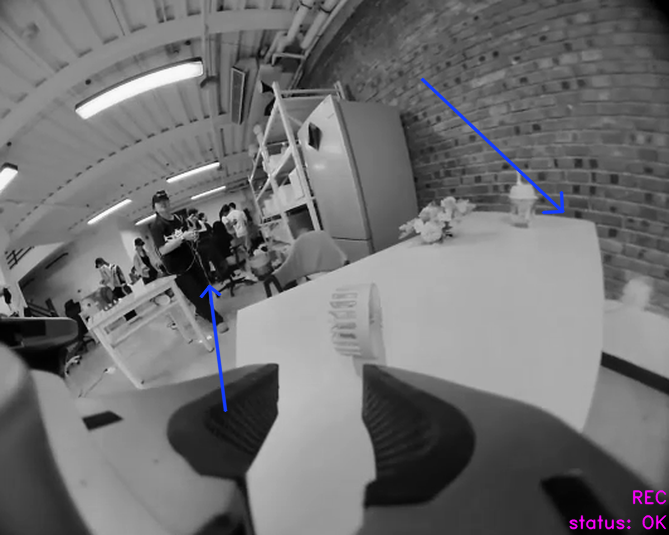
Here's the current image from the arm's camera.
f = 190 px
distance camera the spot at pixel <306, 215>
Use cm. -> about 218.9 centimeters
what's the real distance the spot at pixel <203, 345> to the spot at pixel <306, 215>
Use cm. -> about 187.8 centimeters
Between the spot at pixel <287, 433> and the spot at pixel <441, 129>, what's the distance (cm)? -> about 150.5 centimeters
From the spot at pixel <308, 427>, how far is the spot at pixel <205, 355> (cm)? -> about 195.9 centimeters
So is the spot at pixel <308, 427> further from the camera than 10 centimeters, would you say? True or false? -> true
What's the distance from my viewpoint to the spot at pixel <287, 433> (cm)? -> about 16.4 centimeters
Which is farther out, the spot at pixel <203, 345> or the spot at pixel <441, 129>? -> the spot at pixel <203, 345>
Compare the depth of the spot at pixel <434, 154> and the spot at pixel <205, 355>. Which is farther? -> the spot at pixel <205, 355>
